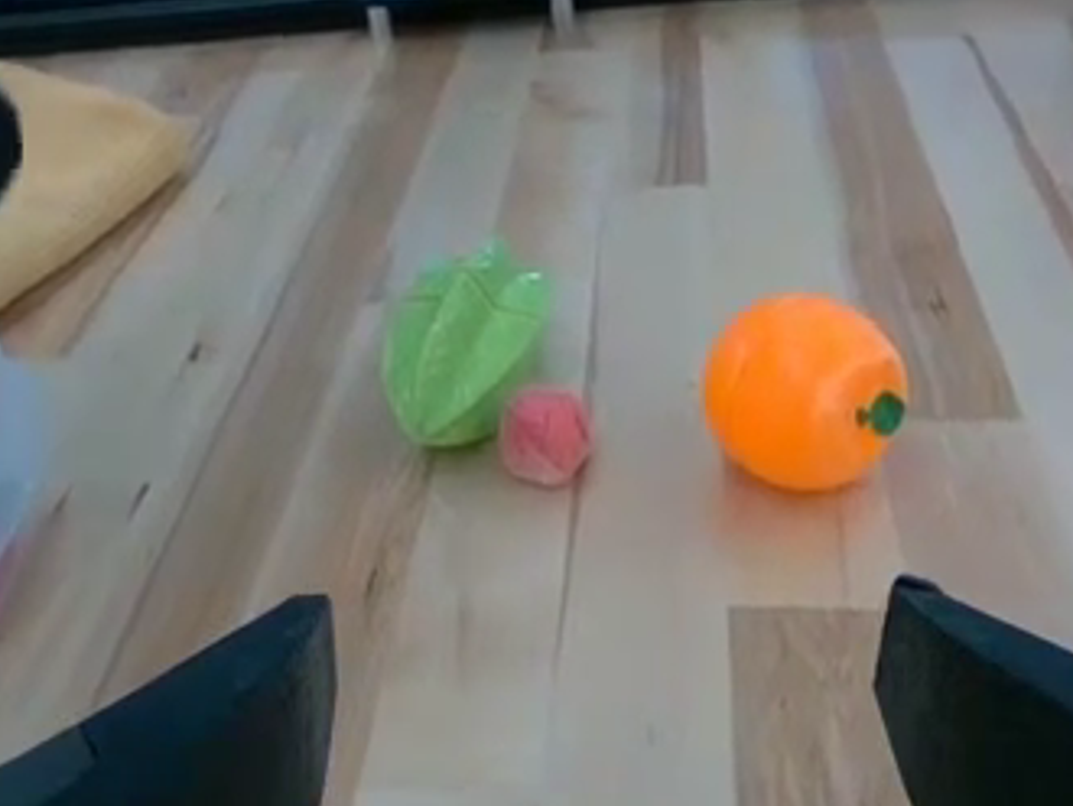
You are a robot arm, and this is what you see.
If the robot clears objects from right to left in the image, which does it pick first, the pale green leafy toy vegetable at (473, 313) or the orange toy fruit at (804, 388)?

The orange toy fruit.

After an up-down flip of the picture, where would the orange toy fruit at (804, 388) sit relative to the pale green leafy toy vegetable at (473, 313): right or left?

Right.

